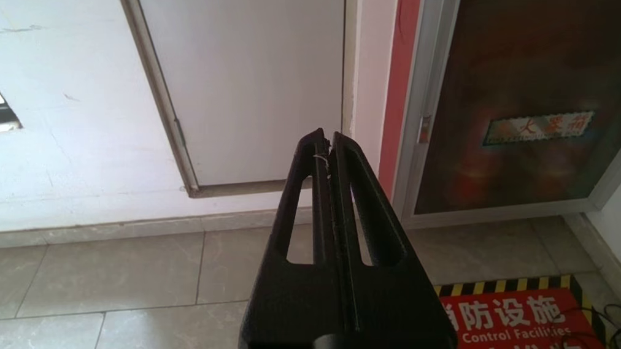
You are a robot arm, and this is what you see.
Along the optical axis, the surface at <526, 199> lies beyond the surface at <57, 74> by 24.0 centimeters.
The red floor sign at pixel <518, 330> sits 123.0 centimeters from the camera.
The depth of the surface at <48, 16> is 91.5 centimeters.
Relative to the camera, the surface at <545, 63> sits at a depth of 91.5 centimeters.
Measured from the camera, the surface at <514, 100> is 98.3 centimeters away.
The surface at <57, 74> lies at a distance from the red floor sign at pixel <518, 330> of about 149.8 centimeters.
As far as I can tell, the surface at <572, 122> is 105.0 centimeters from the camera.
